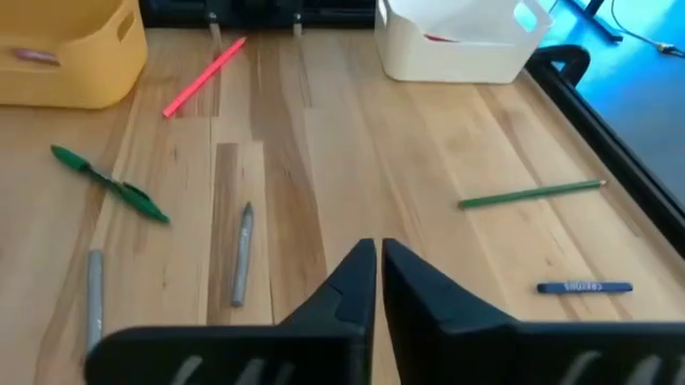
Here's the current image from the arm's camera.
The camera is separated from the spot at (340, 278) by 3.0 inches.
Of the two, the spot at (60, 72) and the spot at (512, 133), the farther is the spot at (512, 133).
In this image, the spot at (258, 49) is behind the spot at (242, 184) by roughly 5.1 inches.
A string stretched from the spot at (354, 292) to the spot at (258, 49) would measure 17.1 inches.
